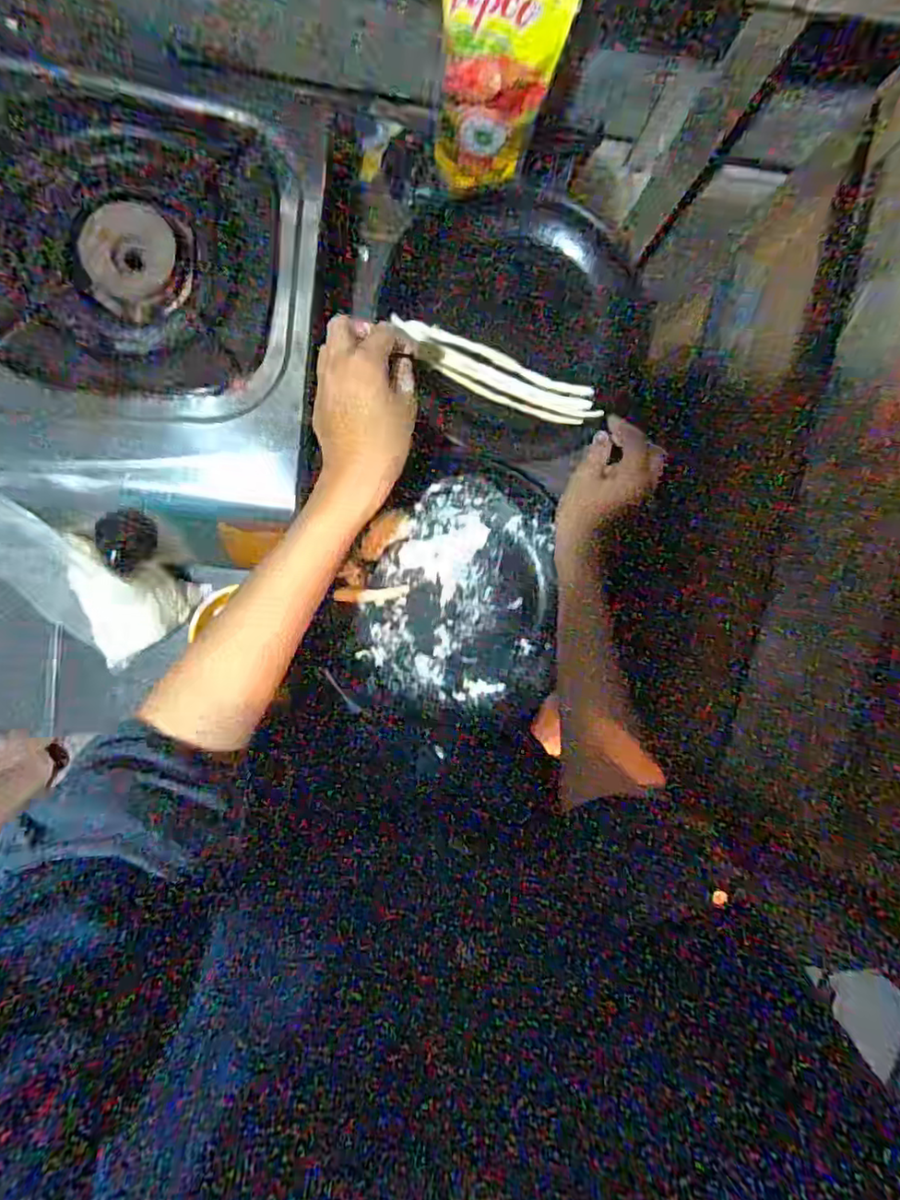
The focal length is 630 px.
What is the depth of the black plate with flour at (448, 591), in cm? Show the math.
Edges: (447, 464), (447, 719)
Actual span ≈ 24.1 cm
Span in the image = 719 − 464 = 255 px
Depth = focal length × actual span ÷ span in the image = 630 × 24.1 ÷ 255 = 59.5 cm
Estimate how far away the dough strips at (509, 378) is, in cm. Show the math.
Edges: (396, 329), (604, 414)
Actual span ≈ 21.4 cm
Span in the image = √((604 − 396)² + (414 − 329)²) = 225 px
Depth = focal length × actual span ÷ span in the image = 630 × 21.4 ÷ 225 = 59.9 cm
